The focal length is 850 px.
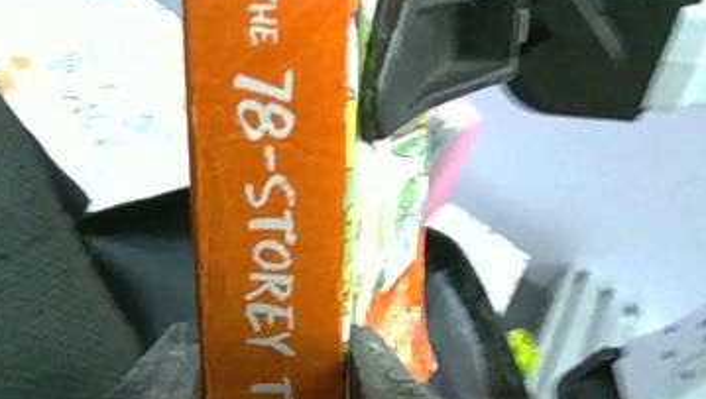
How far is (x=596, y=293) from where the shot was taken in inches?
34.27

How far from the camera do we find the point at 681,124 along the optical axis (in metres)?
0.781

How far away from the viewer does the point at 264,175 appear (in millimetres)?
113

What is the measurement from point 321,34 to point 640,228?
0.792 meters

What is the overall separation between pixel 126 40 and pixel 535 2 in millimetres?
601

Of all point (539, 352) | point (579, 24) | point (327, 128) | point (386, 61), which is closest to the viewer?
point (327, 128)

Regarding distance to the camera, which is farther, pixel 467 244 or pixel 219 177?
pixel 467 244

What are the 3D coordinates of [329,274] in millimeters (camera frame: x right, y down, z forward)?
(-4, 11, 119)

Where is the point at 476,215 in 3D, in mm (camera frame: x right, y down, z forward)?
(128, 17, 901)

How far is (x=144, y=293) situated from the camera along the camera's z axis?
0.335 metres

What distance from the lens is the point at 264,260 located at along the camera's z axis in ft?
0.386

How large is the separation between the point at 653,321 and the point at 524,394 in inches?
25.59

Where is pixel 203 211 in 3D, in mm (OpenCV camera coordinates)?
(-21, 2, 115)

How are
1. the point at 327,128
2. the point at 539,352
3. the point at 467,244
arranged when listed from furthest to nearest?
the point at 467,244 > the point at 539,352 > the point at 327,128

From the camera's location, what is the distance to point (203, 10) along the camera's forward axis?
0.105 m

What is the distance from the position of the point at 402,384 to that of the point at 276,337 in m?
0.021

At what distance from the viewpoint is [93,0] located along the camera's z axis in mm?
853

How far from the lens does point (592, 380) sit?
55.3 cm

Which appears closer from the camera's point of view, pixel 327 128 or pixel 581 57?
pixel 327 128

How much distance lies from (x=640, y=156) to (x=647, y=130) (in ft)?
0.090

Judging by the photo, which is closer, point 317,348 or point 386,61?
point 317,348

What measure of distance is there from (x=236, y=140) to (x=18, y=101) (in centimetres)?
65.2

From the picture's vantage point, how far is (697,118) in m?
0.774
